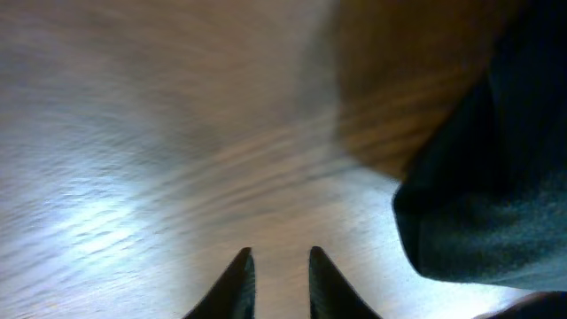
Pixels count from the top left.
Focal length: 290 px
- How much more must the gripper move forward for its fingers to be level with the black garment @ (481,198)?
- 0.011 m
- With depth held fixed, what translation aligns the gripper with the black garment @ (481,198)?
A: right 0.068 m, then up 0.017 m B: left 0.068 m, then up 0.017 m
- A
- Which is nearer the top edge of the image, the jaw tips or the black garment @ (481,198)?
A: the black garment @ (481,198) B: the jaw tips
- A
